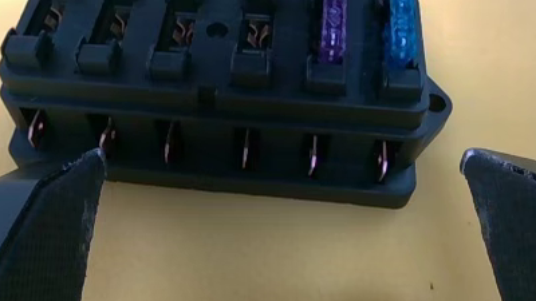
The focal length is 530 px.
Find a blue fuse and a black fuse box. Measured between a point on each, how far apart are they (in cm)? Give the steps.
Blue fuse: pixel (399, 32), depth ≈ 11.3 cm
Black fuse box: pixel (194, 75), depth ≈ 11.5 cm
Offset in the image plane ≈ 4.5 cm
Depth offset = 11.5 - 11.3 = 0.2 cm
Distance = sqrt(offset in the image plane^2 + depth offset^2) = sqrt(4.5^2 + 0.2^2) = 4.5 cm
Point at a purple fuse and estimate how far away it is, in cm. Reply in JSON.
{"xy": [334, 19], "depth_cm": 11.6}
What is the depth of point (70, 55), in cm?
11.9
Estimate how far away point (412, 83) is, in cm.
10.7
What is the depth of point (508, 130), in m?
0.14
